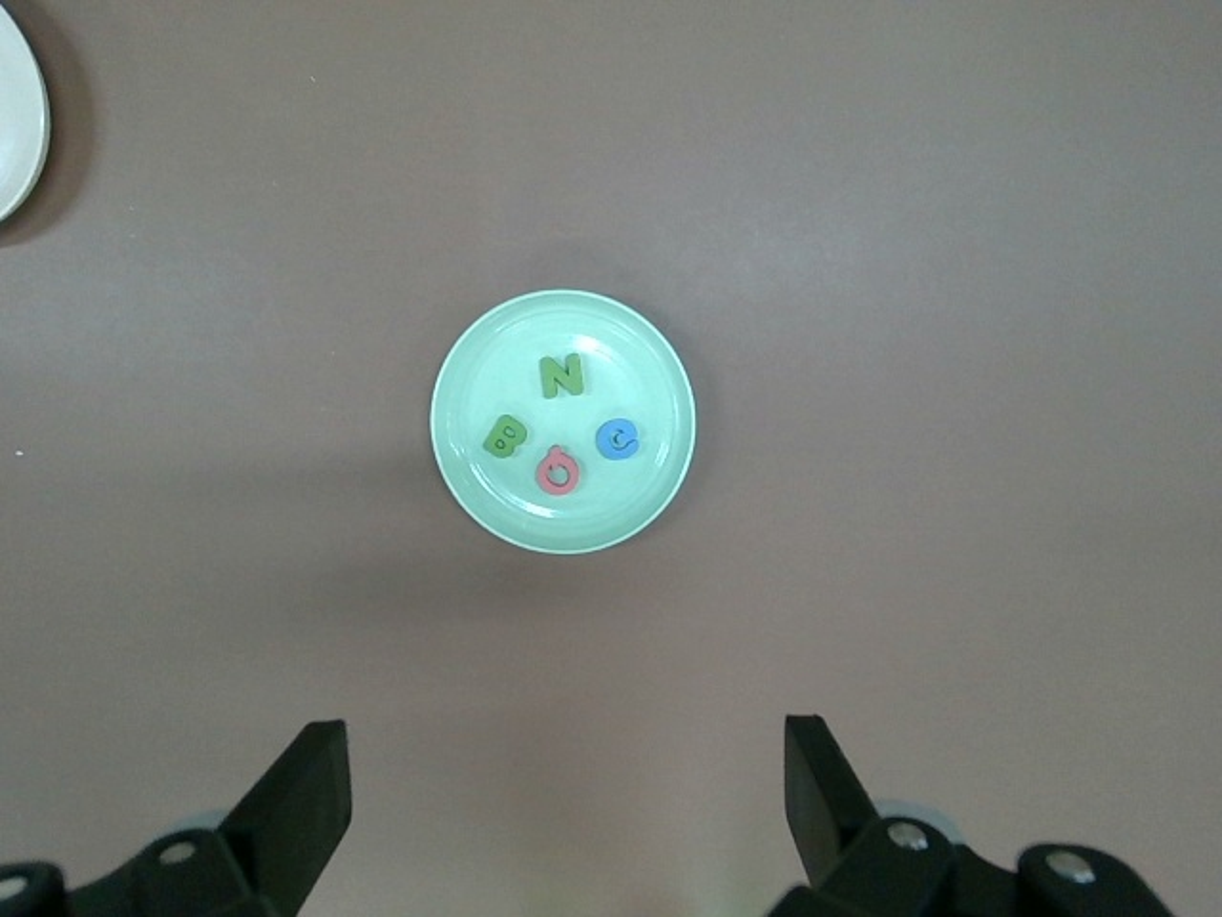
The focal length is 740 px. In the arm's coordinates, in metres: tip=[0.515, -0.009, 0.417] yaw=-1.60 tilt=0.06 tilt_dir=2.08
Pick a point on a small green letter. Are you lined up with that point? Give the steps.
Small green letter: at (558, 377)
Going straight down, the gripper lands at: (622, 460)
Gap right in the picture ≈ -0.049 m
Gap up in the picture ≈ 0.065 m
Picture right, in the arm's axes = (cos(yaw), sin(yaw)) = (cos(-1.60), sin(-1.60)) = (-0.029, -1.000)
Picture up, in the arm's axes = (-sin(yaw), cos(yaw)) = (1.000, -0.029)
Move = gap right * picture right + gap up * picture up = -0.049 * (-0.029, -1.000) + 0.065 * (1.000, -0.029) = (0.066, 0.047) m
New position = tip + move = (0.515, -0.009) + (0.066, 0.047) = (0.581, 0.038) m
Distance to move = sqrt(0.066^2 + 0.047^2) = 0.081 m
Lined up (within 0.02 m)? 0.081 >= 0.02, so no
